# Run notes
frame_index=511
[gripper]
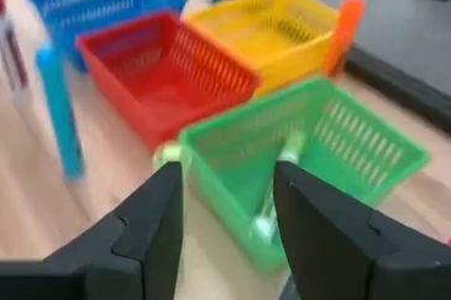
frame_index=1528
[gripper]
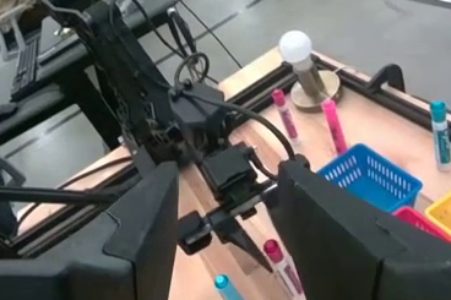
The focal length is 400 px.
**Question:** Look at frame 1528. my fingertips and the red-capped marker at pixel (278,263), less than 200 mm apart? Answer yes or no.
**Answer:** no

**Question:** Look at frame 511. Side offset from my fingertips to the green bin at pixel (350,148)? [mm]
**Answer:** right 125

